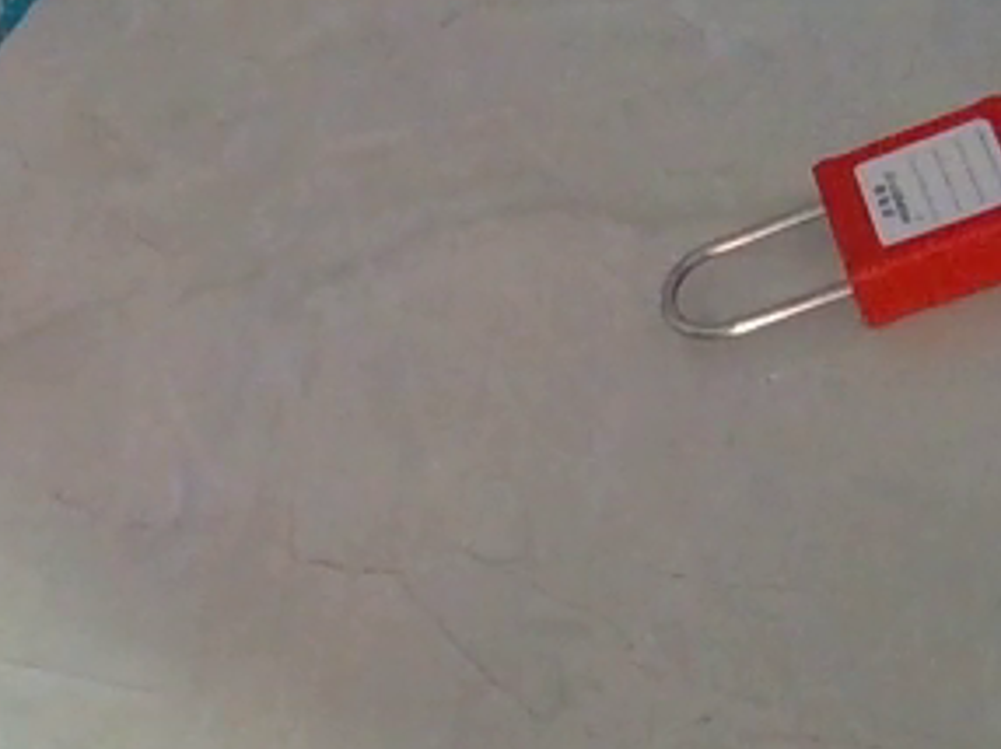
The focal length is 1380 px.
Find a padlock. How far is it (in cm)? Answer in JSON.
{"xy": [943, 211], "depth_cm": 30.0}
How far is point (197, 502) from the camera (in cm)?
40.0
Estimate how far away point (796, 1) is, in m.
0.385
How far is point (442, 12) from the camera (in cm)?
46.7
